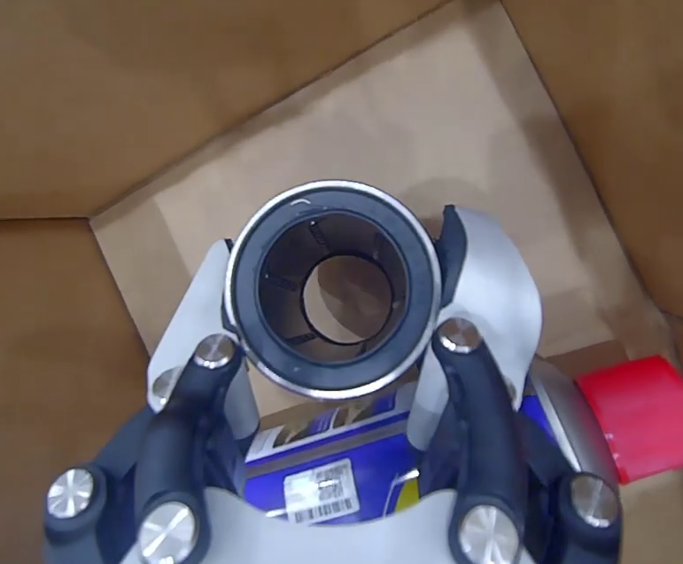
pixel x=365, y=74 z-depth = 166 mm
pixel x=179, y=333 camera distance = 100 mm
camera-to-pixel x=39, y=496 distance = 153 mm
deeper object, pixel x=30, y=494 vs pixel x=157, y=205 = pixel x=157, y=205
